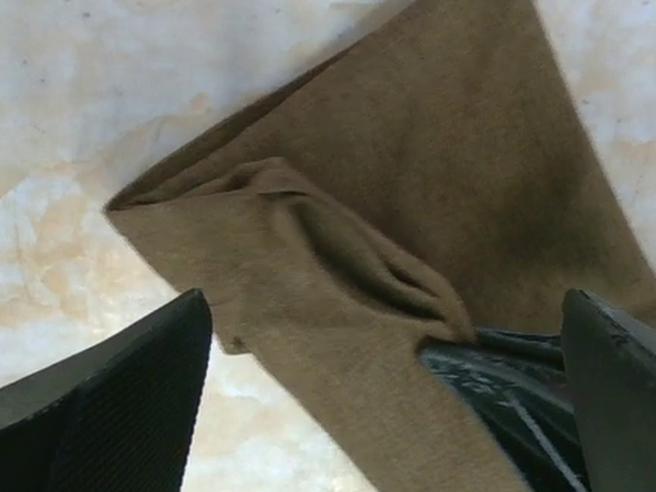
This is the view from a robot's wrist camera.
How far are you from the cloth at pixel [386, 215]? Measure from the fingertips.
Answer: 11.0 centimeters.
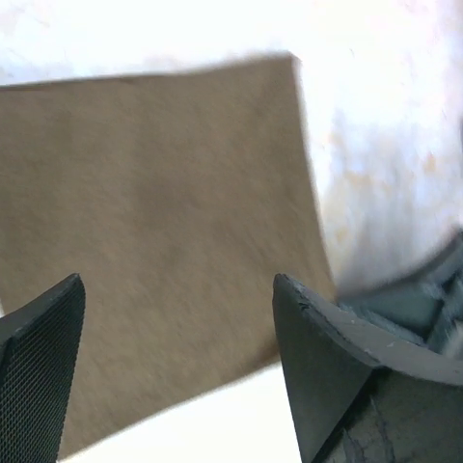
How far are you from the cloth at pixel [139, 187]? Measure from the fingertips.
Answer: 15.7 centimeters.
